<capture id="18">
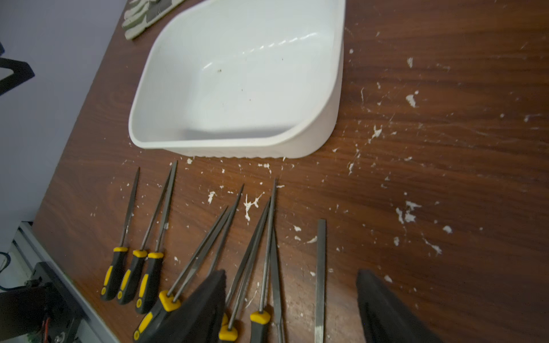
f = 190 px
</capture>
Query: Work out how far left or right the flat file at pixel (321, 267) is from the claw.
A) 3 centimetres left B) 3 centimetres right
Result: B
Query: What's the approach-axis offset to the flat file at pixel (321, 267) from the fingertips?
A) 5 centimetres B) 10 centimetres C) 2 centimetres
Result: A
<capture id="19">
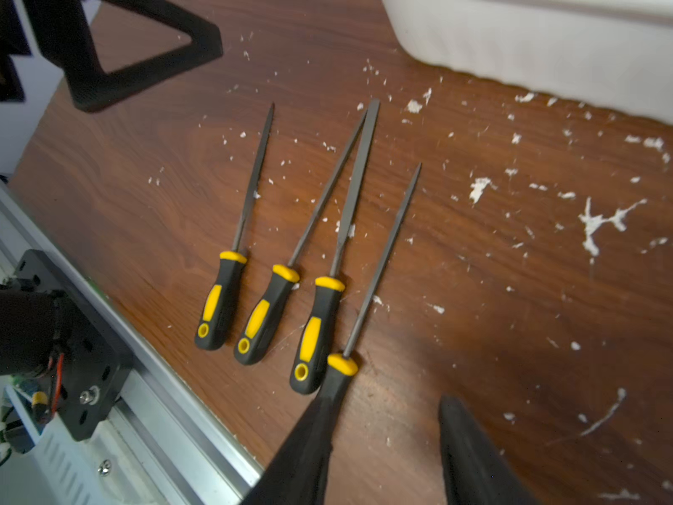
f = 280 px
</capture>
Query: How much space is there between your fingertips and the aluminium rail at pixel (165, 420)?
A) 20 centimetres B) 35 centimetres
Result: A
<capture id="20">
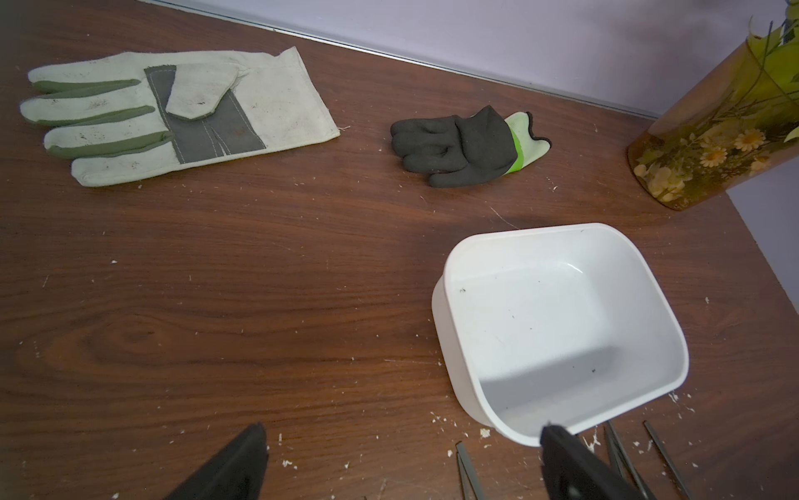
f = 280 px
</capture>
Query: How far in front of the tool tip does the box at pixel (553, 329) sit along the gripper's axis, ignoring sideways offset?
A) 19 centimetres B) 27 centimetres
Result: A
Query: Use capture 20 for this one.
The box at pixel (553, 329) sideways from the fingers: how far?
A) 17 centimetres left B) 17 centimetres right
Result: B
